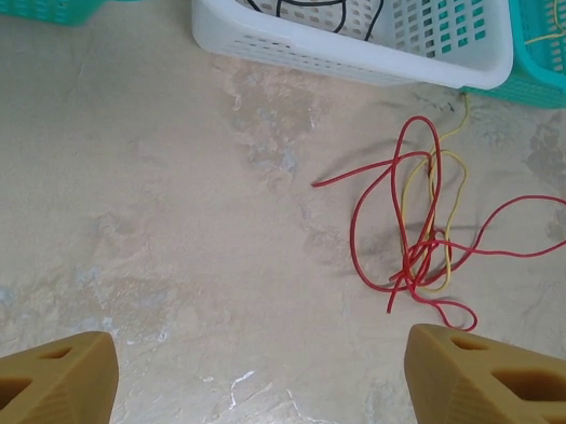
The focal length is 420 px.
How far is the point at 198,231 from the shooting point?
0.981ft

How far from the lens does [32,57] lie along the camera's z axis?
0.255 m

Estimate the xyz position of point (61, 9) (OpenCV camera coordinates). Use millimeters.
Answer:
(-130, -119, 230)

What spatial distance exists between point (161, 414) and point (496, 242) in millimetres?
374

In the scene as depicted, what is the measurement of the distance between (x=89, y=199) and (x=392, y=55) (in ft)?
0.704

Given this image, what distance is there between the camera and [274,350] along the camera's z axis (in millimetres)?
319

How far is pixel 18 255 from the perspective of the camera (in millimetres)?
241

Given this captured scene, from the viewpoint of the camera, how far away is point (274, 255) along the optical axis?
32.8 cm

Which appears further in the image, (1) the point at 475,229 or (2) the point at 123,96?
(1) the point at 475,229

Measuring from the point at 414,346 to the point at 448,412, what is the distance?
0.016m

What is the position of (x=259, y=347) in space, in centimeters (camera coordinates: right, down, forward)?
(-1.7, 10.0, 31.3)

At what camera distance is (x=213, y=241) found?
0.996 feet

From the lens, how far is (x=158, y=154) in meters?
0.290

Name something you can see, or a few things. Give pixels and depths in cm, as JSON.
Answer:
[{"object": "table", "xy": [130, 207], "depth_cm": 27.7}]

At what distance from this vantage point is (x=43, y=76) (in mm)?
257

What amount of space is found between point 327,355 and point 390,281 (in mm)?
90

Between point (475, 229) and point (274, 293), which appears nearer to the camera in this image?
point (274, 293)

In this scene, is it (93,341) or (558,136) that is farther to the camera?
(558,136)
